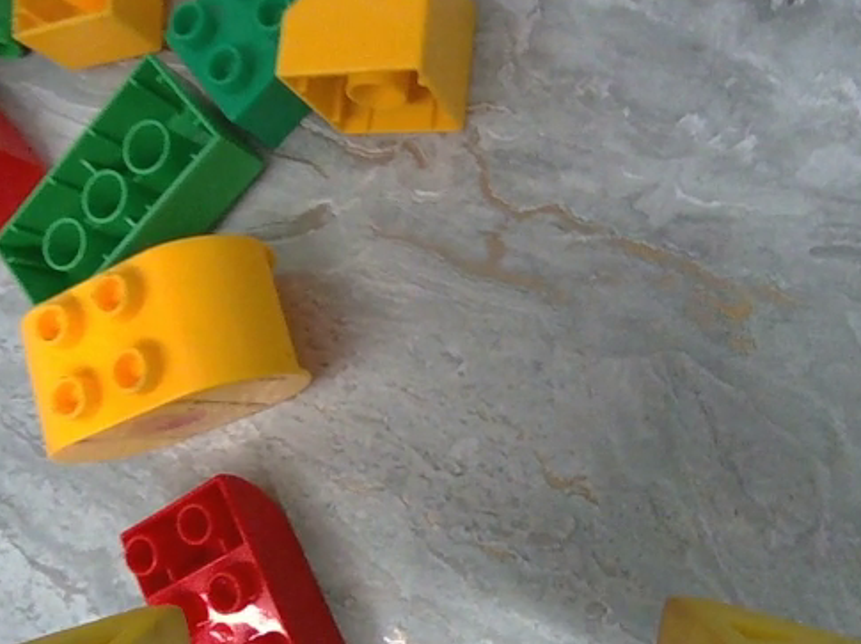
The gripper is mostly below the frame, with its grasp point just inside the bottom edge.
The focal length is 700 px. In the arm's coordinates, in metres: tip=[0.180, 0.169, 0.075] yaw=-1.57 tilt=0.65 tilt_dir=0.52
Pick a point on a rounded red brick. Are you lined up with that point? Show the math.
Rounded red brick: at (238, 632)
Spot straight below the gripper: (521, 568)
Offset right in the image ≈ -0.058 m
Offset up in the image ≈ -0.013 m
Image right, in the arm's axes = (cos(yaw), sin(yaw)) = (cos(-1.57), sin(-1.57)) = (0.001, -1.000)
Image up, in the arm's axes = (-sin(yaw), cos(yaw)) = (1.000, 0.001)
Move = offset right * image right + offset up * image up = -0.058 * (0.001, -1.000) + (-0.013) * (1.000, 0.001) = (-0.013, 0.058) m
New position = tip + move = (0.180, 0.169) + (-0.013, 0.058) = (0.167, 0.227) m
Length of the move = sqrt((-0.013)^2 + 0.058^2) = 0.059 m
Lined up (within 0.02 m)? 0.059 >= 0.02, so no
